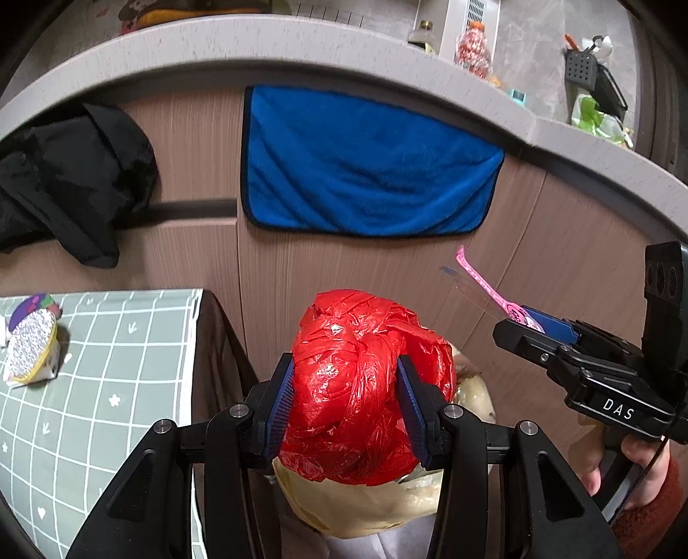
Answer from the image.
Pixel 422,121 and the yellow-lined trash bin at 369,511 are 0.395 m apart.
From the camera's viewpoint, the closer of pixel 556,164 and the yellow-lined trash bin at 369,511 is the yellow-lined trash bin at 369,511.
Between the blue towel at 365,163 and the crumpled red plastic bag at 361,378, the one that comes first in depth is the crumpled red plastic bag.
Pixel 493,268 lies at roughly 0.418 m from the camera.
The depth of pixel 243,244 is 0.309 m.
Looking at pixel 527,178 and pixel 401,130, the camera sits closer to pixel 401,130.
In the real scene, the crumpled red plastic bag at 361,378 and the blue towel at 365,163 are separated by 0.251 m, point to point.
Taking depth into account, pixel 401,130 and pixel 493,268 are 0.291 m apart.
